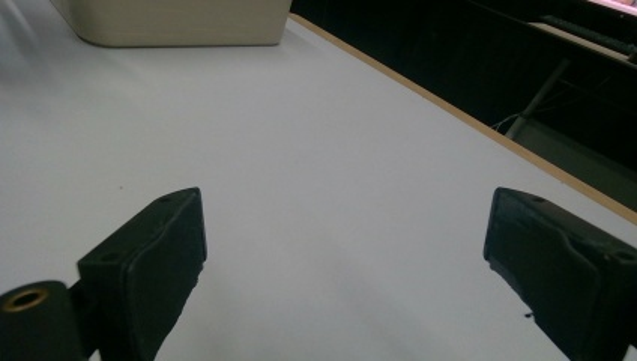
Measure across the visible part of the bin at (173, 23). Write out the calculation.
Physical size ≈ 23.9 cm
Opposite edges: (68, 24), (284, 24)
Size in the image = 284 − 68 = 216 px
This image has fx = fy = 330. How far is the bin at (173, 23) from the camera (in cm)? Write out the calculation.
Distance = focal length × physical size / size in the image = 330 × 23.9 / 216 = 36.5 cm
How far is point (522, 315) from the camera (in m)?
0.205
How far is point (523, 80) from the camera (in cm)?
152.1
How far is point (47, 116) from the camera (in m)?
0.224
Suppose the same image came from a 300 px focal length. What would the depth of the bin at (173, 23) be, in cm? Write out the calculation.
Distance = focal length × physical size / size in the image = 300 × 23.9 / 216 = 33.2 cm
